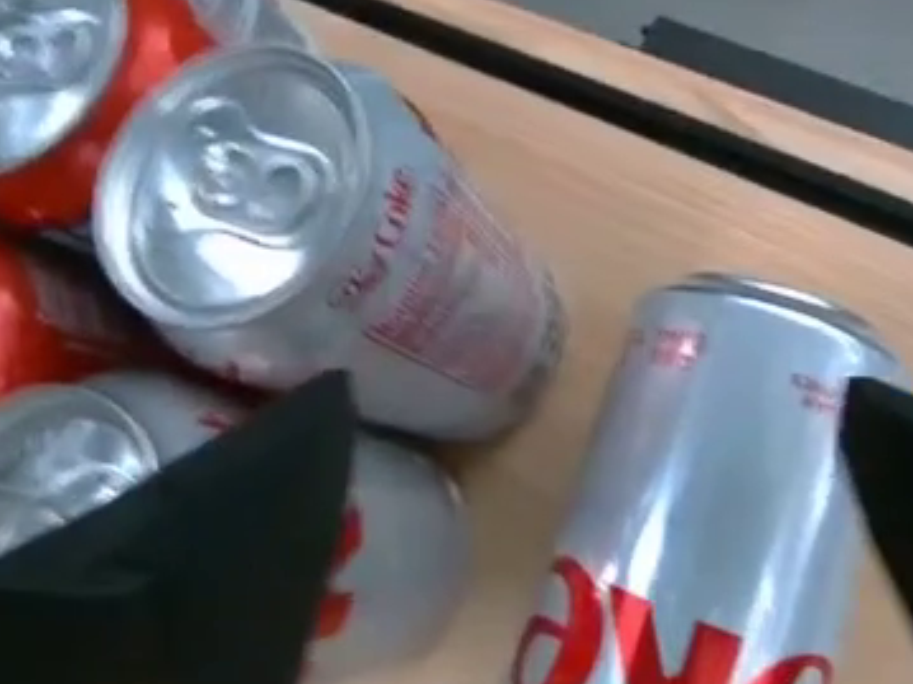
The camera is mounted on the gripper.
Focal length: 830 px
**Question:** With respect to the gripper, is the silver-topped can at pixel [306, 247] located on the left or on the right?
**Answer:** left

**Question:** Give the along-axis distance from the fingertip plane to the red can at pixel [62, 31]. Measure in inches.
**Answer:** 3.2 inches

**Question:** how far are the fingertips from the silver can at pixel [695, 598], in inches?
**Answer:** 2.8 inches

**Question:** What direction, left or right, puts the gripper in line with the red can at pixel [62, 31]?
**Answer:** left

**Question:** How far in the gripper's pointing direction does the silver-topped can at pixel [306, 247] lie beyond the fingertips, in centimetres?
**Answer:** 3.5 centimetres

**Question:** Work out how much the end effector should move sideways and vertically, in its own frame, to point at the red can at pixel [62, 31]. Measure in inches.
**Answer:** left 4.3 inches, then up 1.6 inches

